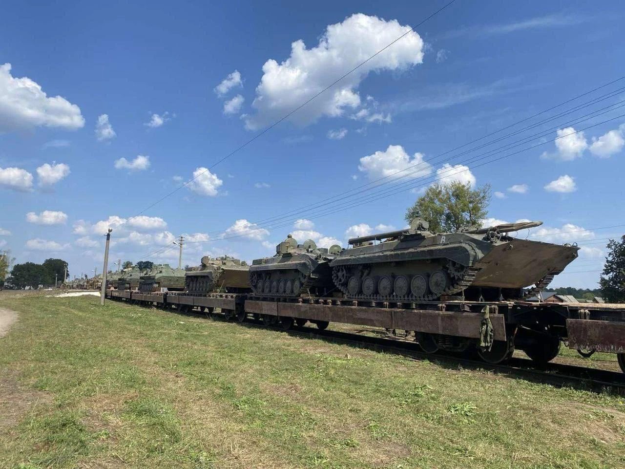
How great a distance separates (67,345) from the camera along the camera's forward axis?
36.8ft

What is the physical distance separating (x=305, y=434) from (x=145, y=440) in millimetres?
1752

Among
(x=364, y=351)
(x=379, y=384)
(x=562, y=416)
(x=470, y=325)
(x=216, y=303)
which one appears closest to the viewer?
(x=562, y=416)

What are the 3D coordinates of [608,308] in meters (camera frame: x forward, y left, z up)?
(7.36, -5.06, -1.26)

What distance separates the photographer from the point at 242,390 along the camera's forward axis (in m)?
6.76

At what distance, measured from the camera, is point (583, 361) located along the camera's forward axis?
11.1 m

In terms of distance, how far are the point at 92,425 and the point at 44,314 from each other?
827 inches

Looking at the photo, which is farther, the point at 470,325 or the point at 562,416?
the point at 470,325

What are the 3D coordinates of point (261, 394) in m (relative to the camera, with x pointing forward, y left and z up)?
(6.60, 0.78, -2.45)

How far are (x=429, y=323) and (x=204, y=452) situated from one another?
22.9 ft

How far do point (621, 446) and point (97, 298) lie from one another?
45459 mm

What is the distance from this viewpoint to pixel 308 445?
4.64 m

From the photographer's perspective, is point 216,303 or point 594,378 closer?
point 594,378

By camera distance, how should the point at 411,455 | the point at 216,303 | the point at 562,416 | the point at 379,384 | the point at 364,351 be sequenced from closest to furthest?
the point at 411,455 → the point at 562,416 → the point at 379,384 → the point at 364,351 → the point at 216,303

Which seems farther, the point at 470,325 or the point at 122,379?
the point at 470,325

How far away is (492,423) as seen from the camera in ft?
17.7

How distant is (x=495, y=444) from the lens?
471 cm

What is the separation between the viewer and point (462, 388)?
708 cm

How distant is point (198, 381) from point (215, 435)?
2.66m

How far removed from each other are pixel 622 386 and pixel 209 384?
7.06 m

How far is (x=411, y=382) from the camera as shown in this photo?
7441mm

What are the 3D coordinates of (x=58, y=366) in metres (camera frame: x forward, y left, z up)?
(8.55, 5.05, -2.62)

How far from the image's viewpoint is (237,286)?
24.4 metres
